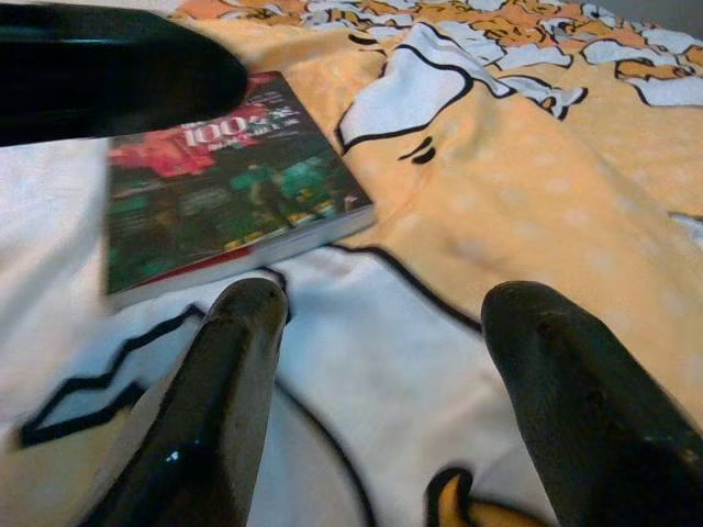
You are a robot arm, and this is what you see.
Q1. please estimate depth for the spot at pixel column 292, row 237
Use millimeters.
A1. I'd say 222 millimeters.

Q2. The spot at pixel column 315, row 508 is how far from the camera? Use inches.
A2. I'd say 6.9 inches.

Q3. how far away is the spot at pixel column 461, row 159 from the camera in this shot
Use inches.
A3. 9.7 inches from the camera.

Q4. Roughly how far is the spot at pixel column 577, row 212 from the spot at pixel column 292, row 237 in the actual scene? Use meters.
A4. Looks like 0.135 meters.

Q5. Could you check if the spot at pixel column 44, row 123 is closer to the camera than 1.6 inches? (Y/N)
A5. N

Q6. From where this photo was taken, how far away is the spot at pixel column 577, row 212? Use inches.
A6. Around 8.1 inches.

